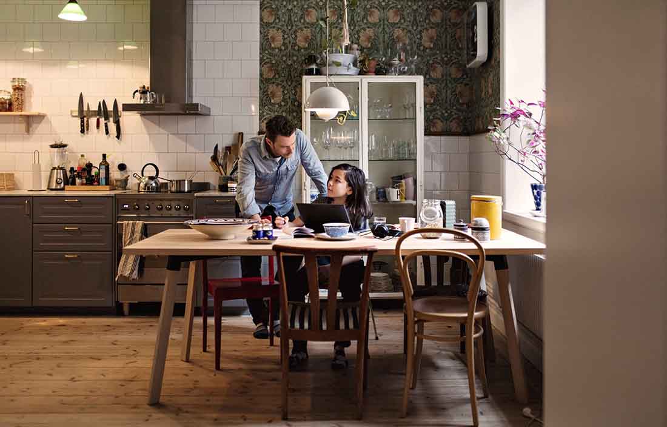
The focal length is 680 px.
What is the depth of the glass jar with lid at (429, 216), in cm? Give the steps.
Edge pixels: (431, 199), (431, 238)
Physical size across the line of sight ~ 22.1 cm
Size in the image = 238 - 199 = 39 px
Distance = focal length * physical size / size in the image = 680 * 22.1 / 39 = 385.3 cm
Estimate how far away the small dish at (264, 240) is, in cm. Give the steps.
Edge pixels: (246, 239), (277, 238)
Physical size across the line of sight ~ 16.2 cm
Size in the image = sqrt((277 - 246)**2 + (239 - 238)**2) = 31 px
Distance = focal length * physical size / size in the image = 680 * 16.2 / 31 = 355.4 cm
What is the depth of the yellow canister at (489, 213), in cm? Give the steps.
Edge pixels: (490, 195), (490, 239)
Physical size across the line of sight ~ 24.3 cm
Size in the image = 239 - 195 = 44 px
Distance = focal length * physical size / size in the image = 680 * 24.3 / 44 = 375.5 cm
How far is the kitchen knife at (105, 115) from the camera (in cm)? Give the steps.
Edge pixels: (104, 99), (107, 135)
Physical size across the line of sight ~ 31.8 cm
Size in the image = sqrt((107 - 104)**2 + (135 - 99)**2) = 36 px
Distance = focal length * physical size / size in the image = 680 * 31.8 / 36 = 600.7 cm
